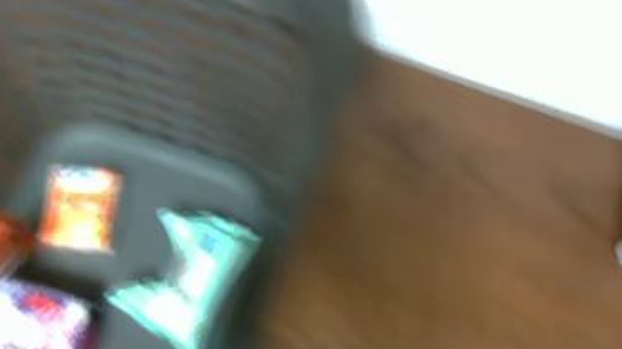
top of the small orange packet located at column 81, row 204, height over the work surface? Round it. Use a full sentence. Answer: Measured up from the work surface, the highest point of the small orange packet located at column 81, row 204 is at 0.06 m.
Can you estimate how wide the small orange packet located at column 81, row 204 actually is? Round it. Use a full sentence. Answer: The small orange packet located at column 81, row 204 is roughly 0.07 m across.
